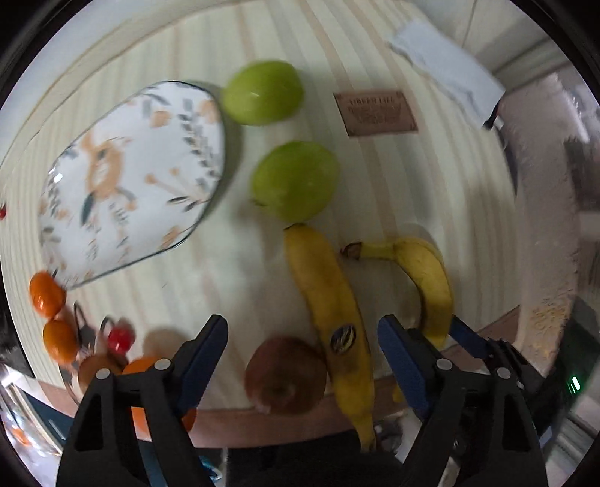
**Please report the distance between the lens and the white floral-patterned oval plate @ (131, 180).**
It's about 158 mm away.

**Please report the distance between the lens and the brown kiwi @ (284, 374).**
It's about 149 mm away.

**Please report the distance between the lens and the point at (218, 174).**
It's about 158 mm away.

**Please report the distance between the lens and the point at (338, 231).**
It's about 180 mm away.

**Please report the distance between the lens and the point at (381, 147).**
It's about 175 mm away.

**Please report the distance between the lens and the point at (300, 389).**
It's about 146 mm away.

